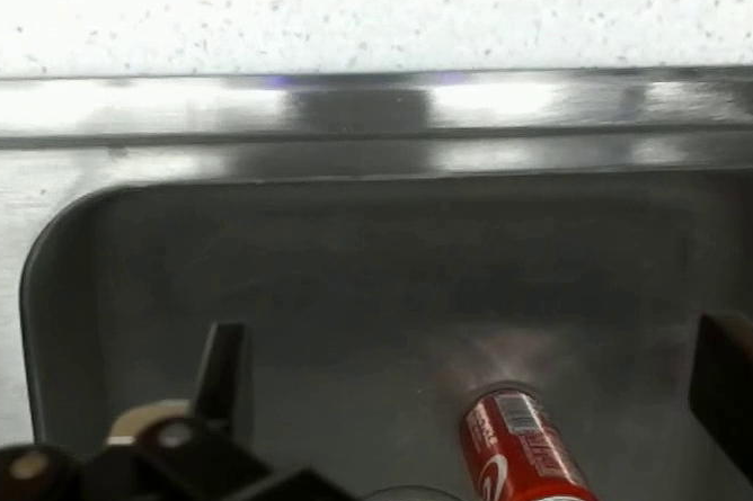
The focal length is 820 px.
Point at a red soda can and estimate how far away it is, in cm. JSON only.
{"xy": [532, 491], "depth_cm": 40.8}
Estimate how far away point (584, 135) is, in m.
0.32
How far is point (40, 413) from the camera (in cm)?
34.6
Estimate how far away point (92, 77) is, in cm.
29.6
